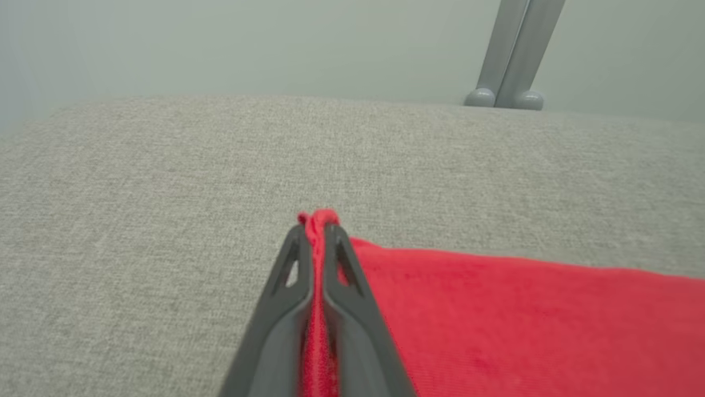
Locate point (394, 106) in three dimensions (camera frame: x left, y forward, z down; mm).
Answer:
(-27, 260, -61)

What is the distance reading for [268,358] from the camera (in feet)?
0.214

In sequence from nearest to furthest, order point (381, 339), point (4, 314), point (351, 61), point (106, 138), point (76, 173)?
point (381, 339)
point (4, 314)
point (76, 173)
point (106, 138)
point (351, 61)

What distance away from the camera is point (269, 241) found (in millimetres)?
154

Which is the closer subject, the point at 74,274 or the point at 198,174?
the point at 74,274

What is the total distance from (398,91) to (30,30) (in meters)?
0.551

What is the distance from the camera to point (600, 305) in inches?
5.40

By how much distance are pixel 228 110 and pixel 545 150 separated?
18.7 centimetres

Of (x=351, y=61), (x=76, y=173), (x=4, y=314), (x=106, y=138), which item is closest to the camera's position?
(x=4, y=314)

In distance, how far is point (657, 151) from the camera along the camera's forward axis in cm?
22.4

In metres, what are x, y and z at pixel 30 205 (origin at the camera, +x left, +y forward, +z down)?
(0.154, 0.167, 0.003)

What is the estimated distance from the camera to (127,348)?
0.116 meters

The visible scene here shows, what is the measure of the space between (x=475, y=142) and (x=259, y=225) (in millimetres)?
130

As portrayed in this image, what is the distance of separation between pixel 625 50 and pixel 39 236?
0.638m

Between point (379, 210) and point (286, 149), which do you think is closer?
point (379, 210)

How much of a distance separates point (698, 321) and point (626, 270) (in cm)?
2.5

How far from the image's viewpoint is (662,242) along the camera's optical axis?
0.166 metres

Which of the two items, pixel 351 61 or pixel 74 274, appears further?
pixel 351 61

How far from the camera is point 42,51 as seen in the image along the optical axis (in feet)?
1.765

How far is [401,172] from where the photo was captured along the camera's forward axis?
0.639 feet

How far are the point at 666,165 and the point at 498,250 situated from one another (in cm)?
12.3

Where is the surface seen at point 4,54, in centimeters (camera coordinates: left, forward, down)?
(54.1, 54.0, -22.9)

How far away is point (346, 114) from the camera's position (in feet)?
0.798
